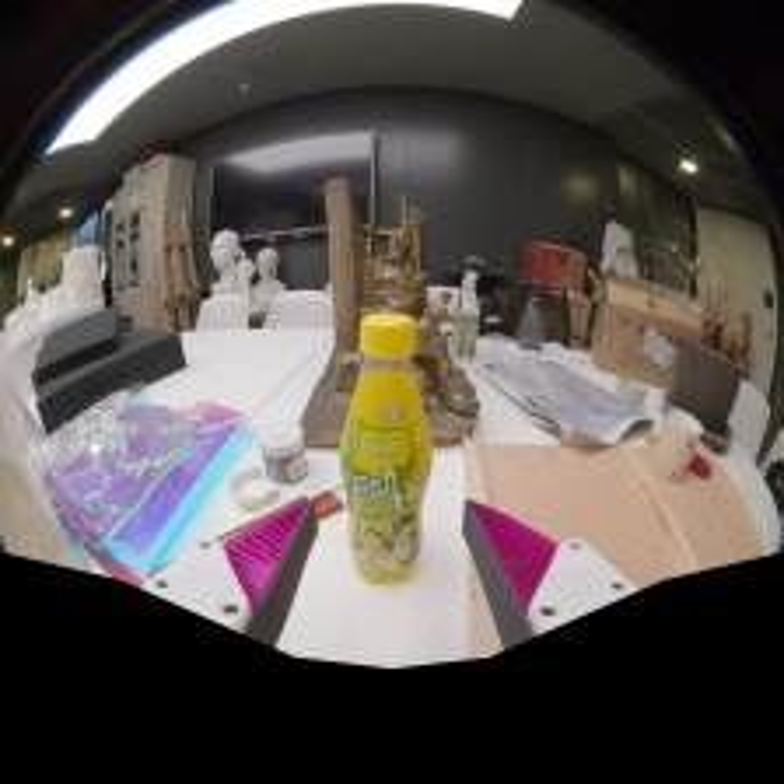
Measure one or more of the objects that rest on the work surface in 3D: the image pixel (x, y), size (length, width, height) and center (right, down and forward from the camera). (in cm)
1. white bracelet: [236, 484]; [6.7, 5.5, 1.8]; [-17.2, 11.8, 33.0] cm

